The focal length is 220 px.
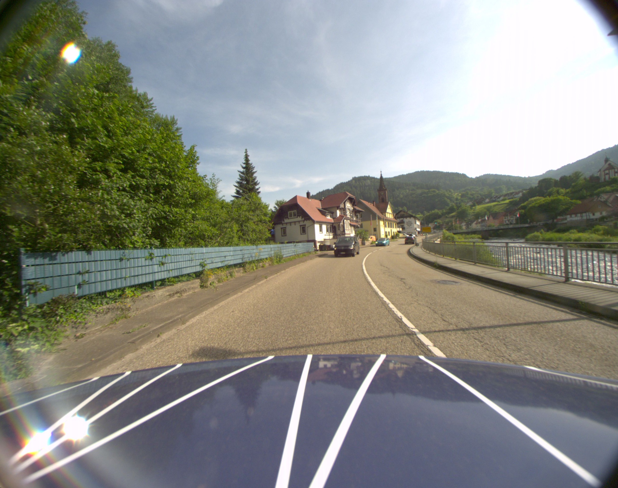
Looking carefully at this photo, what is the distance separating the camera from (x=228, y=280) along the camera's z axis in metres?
8.78

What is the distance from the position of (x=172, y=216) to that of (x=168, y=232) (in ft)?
4.93

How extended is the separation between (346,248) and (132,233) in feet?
58.9

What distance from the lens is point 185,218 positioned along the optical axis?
709cm

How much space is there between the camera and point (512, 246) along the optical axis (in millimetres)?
8607

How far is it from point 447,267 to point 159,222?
508 inches

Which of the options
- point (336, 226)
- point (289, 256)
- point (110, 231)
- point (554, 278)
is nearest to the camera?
point (110, 231)

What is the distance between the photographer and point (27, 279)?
318 centimetres

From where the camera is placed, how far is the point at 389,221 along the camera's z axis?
75.9m

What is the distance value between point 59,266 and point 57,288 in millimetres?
356

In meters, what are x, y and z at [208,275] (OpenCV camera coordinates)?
(-3.43, 0.96, 7.30)

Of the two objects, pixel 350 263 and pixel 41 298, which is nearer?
pixel 41 298

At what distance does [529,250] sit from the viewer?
784cm

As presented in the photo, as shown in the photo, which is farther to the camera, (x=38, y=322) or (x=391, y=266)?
(x=391, y=266)

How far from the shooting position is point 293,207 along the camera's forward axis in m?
36.6

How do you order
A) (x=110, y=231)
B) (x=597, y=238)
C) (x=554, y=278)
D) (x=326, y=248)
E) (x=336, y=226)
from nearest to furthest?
(x=110, y=231) < (x=554, y=278) < (x=326, y=248) < (x=336, y=226) < (x=597, y=238)

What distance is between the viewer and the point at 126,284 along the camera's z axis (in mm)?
4712

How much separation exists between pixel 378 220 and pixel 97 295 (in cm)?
6808

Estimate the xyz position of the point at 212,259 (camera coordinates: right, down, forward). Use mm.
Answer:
(-3698, 510, 8218)

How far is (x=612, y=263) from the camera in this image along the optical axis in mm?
5580

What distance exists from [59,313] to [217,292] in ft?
12.8

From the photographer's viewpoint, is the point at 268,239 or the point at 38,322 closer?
the point at 38,322

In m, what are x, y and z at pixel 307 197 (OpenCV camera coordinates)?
(-0.51, -9.19, 40.84)
